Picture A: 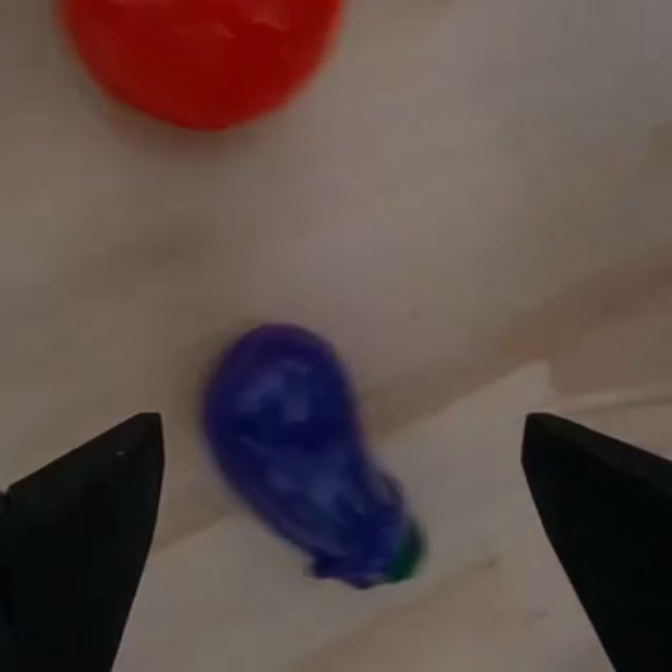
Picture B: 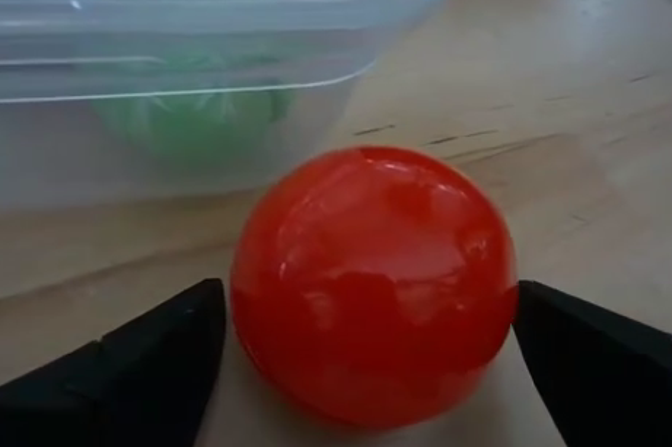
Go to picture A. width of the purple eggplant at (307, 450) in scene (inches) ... 1.2
